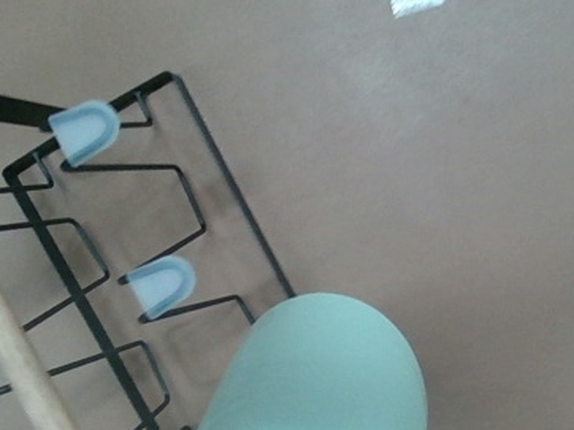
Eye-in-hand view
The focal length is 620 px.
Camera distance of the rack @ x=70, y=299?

The rack @ x=70, y=299 sits about 40.4 centimetres away.

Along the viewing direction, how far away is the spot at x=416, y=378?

I'd say 18.1 centimetres.

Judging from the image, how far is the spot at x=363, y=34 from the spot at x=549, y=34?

It's about 10.7 centimetres.

